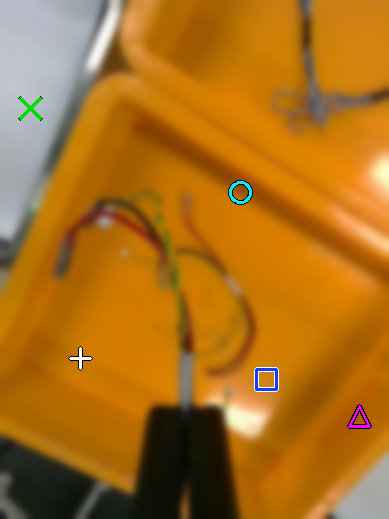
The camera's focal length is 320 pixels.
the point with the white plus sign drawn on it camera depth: 32.5 cm
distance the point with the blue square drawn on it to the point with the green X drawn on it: 33.2 cm
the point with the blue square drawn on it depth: 32.7 cm
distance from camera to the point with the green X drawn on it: 26.0 cm
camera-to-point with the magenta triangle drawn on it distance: 29.4 cm
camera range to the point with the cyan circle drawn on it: 27.5 cm
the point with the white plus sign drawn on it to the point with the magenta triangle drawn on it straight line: 27.4 cm
